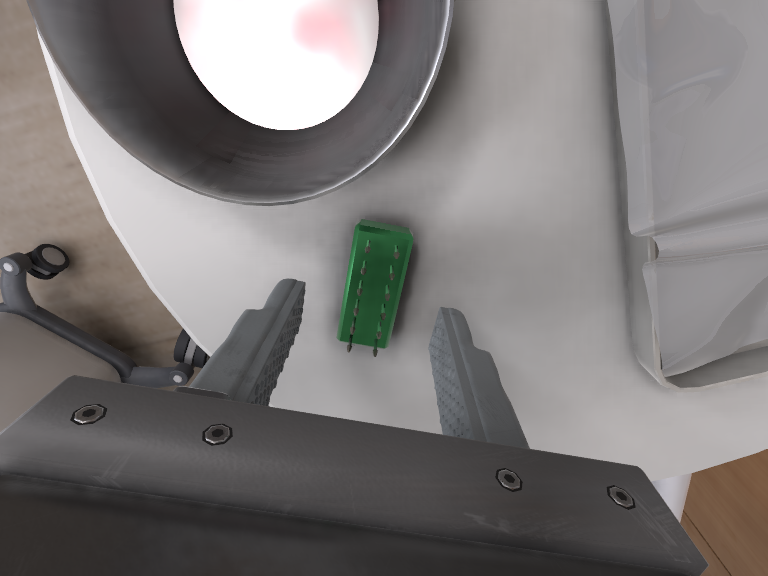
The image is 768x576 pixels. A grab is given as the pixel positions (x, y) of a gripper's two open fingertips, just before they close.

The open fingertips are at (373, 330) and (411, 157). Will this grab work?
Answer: No

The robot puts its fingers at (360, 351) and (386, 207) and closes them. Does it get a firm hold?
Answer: Yes

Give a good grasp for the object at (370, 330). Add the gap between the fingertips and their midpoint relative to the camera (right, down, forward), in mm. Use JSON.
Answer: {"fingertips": [[322, 275], [423, 294]], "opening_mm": 49, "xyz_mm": [-5, -1, 188]}

